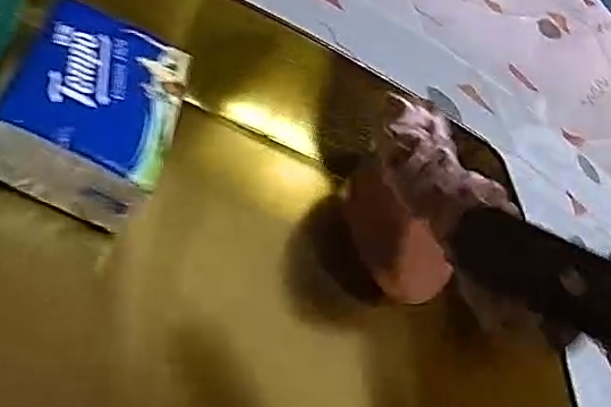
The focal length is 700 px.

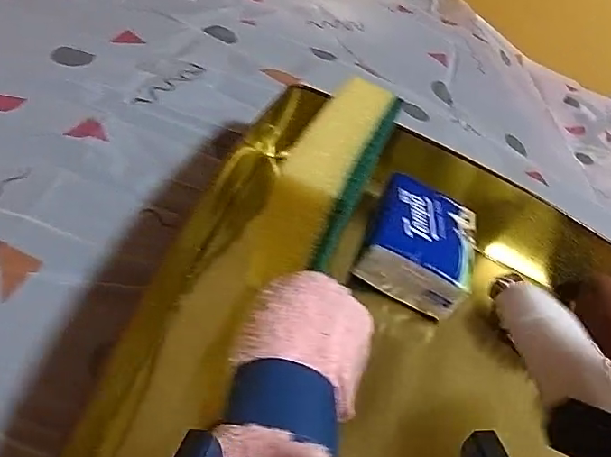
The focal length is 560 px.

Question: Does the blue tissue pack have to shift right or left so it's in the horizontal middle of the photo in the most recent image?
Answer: left

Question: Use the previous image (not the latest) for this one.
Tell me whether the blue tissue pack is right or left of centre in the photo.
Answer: left

